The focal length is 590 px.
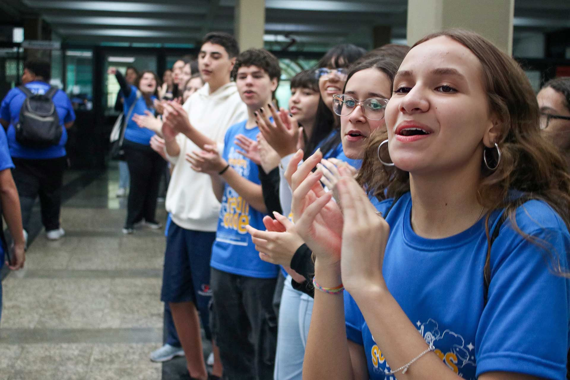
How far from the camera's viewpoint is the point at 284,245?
1549 mm

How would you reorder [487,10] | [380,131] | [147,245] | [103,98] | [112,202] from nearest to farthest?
[380,131] < [487,10] < [147,245] < [112,202] < [103,98]

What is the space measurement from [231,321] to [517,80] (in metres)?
2.11

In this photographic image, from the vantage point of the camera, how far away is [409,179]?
131 centimetres

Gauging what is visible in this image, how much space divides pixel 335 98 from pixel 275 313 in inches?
48.8

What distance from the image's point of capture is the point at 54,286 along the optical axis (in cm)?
530

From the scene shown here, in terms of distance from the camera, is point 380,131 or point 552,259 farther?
point 380,131

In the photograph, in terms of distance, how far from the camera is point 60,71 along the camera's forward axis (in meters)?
14.7

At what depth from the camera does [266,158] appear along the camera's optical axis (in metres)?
2.50

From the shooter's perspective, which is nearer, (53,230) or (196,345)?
(196,345)

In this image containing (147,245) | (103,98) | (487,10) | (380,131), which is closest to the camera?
(380,131)

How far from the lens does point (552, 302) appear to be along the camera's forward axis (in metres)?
0.96

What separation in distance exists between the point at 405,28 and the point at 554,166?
17673 millimetres

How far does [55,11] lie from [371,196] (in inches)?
621

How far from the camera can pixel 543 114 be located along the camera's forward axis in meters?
2.04

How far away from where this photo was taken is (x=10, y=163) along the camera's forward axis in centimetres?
297

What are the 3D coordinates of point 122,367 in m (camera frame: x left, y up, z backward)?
(1.03, -1.12, -3.73)

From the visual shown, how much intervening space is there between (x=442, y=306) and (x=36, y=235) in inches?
273

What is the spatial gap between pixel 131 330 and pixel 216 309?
1.65m

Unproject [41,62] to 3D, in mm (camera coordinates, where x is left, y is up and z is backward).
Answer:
(2725, 1425, -6598)

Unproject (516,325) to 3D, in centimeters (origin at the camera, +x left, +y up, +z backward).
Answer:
(-38, -22, -96)

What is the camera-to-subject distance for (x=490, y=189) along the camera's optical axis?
112 centimetres

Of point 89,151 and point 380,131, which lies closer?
point 380,131
